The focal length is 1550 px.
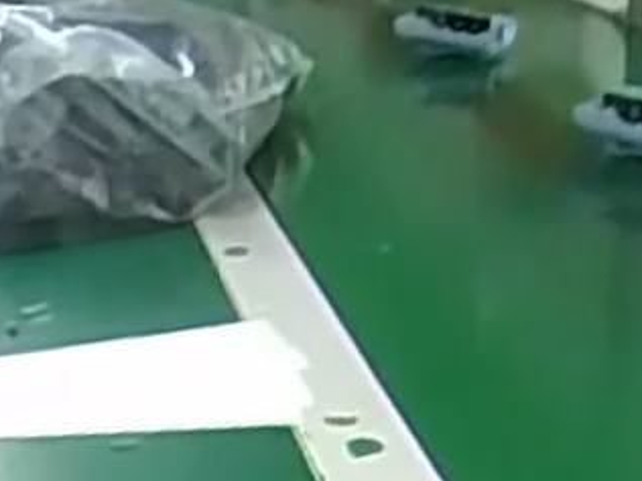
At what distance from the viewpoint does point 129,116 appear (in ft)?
2.578

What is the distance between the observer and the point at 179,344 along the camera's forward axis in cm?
65.3

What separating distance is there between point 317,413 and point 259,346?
0.233 ft

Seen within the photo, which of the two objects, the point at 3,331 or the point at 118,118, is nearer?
the point at 3,331

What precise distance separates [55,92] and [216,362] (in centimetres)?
20.6

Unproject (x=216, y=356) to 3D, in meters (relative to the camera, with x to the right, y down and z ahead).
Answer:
(-0.044, 0.049, 0.651)

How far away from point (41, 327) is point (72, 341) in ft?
0.061

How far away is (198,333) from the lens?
0.656 m

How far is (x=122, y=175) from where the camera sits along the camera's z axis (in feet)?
2.616

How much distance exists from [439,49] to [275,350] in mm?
631

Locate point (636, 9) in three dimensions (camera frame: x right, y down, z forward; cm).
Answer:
(26.8, -19.7, 135.4)

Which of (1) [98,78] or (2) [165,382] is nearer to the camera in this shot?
(2) [165,382]

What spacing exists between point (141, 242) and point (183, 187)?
0.122 feet

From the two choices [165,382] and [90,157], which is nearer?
[165,382]

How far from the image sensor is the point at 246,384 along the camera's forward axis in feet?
2.062

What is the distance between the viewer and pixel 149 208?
79.6 centimetres

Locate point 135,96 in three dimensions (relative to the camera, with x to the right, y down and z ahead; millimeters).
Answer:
(-95, -74, 786)

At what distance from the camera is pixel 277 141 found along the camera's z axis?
1.003 m

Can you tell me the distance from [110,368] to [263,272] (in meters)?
0.117

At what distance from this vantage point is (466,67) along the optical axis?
4.141ft

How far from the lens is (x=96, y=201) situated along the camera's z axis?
0.799 metres
